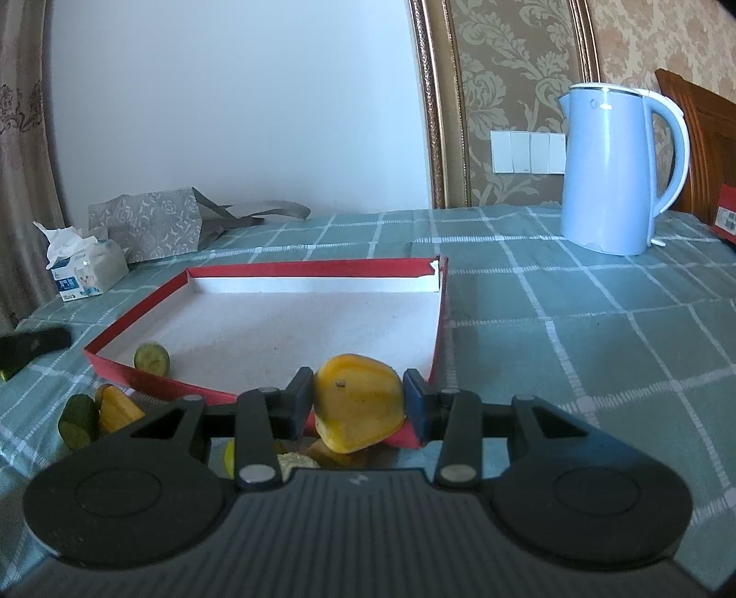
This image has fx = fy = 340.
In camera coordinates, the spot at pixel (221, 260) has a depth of 20.3 inches.
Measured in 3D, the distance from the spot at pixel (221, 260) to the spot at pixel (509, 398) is 18.2 inches.
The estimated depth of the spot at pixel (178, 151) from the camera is 30.9 inches.
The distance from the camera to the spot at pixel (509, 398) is 8.0 inches.
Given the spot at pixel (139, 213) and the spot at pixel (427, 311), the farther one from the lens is the spot at pixel (139, 213).
